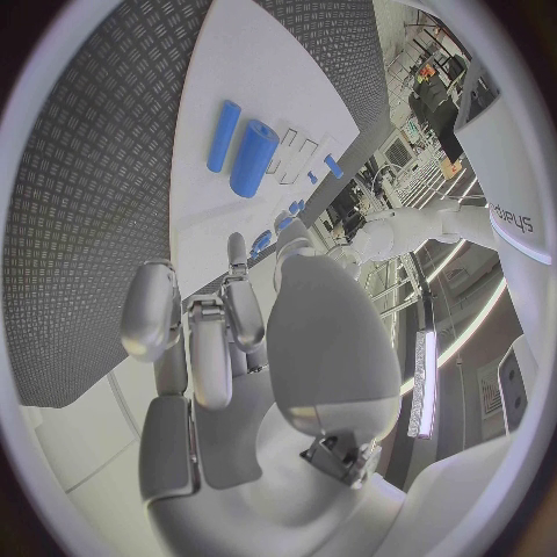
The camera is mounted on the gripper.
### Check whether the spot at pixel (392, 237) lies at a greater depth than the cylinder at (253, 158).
yes

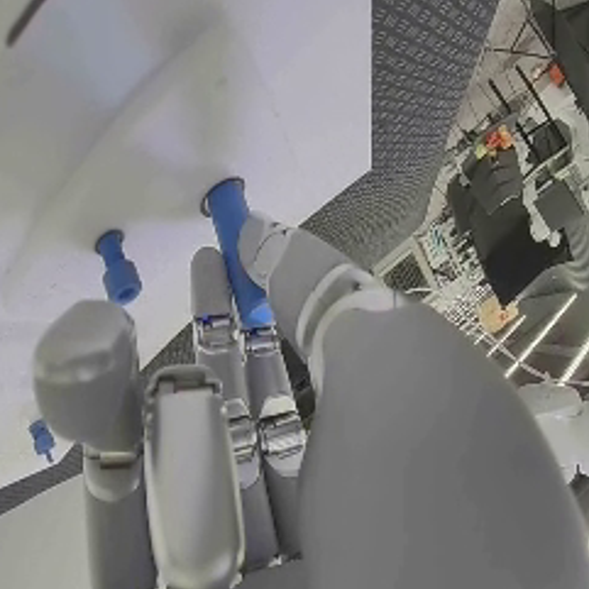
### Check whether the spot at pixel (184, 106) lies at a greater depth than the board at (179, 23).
yes

